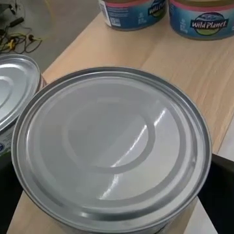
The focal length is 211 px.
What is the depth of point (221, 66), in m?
0.183
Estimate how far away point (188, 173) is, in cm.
7.8
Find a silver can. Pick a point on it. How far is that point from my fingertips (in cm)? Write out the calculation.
Where the fingertips would meet: pixel (108, 156), depth ≈ 11.0 cm
Silver can: pixel (112, 150), depth ≈ 8.8 cm
Ahead = object depth - fingertip depth = 8.8 - 11.0 = -2.2 cm
Right of the fingertips ≈ 0.0 cm
Down from the fingertips ≈ -0.6 cm
Distance = √(ahead² + right² + down²) = √((-2.2)² + 0.0² + (-0.6)²) = 2.3 cm
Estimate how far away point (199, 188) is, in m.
0.075
